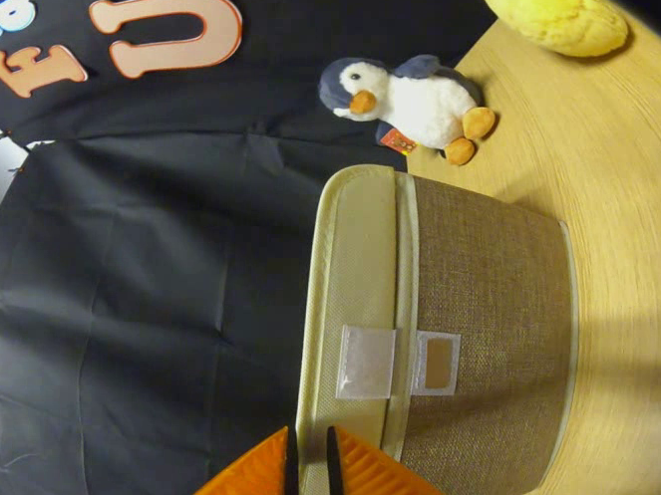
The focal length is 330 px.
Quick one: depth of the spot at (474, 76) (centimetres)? The camera sees the spot at (474, 76) at a depth of 40.5 centimetres.
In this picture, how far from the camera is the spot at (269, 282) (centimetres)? The distance between the lens and the spot at (269, 282) is 81.2 centimetres.
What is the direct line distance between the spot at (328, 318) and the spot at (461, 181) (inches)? The spot at (461, 181) lies at a distance from the spot at (328, 318) of about 15.1 inches.
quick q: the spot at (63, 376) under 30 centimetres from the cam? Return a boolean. False
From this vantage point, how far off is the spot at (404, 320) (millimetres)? The spot at (404, 320) has a depth from the camera of 161 millimetres.
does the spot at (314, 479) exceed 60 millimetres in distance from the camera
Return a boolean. True
